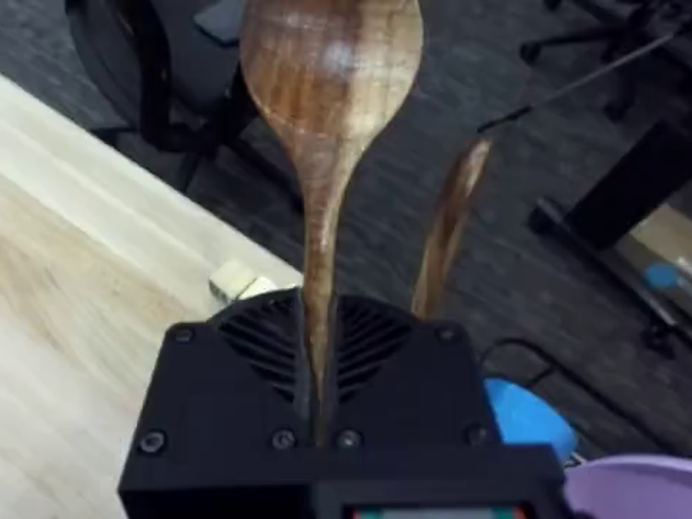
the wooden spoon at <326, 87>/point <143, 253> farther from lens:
point <143, 253>
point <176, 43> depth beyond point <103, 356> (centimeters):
69
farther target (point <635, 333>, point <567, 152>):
point <567, 152>
